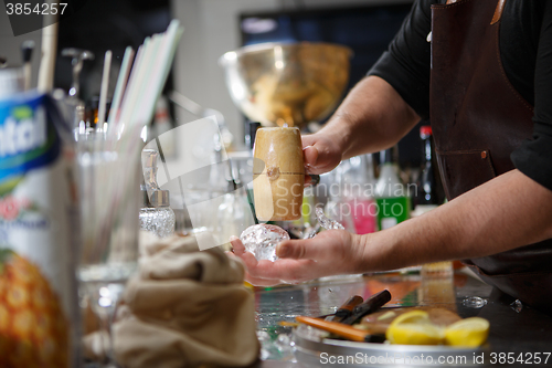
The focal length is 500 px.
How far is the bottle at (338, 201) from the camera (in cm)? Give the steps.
Opposite edges: (344, 161), (350, 232)
Real span ≈ 22.5 cm
Span in the image = √((350 - 344)² + (232 - 161)²) = 71 px
Distance from the camera = focal length · real span / span in the image = 500 · 22.5 / 71 = 158.5 cm
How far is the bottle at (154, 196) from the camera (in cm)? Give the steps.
Opposite edges: (157, 151), (157, 235)
Real span ≈ 15.8 cm
Span in the image = 235 - 151 = 84 px
Distance from the camera = focal length · real span / span in the image = 500 · 15.8 / 84 = 94.0 cm
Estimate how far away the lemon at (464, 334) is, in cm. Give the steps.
Opposite edges: (444, 332), (489, 332)
Real span ≈ 5.0 cm
Span in the image = 489 - 444 = 45 px
Distance from the camera = focal length · real span / span in the image = 500 · 5.0 / 45 = 55.6 cm
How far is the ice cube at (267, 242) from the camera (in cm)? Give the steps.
Opposite edges: (239, 238), (289, 238)
Real span ≈ 8.6 cm
Span in the image = 289 - 239 = 50 px
Distance from the camera = focal length · real span / span in the image = 500 · 8.6 / 50 = 86.0 cm
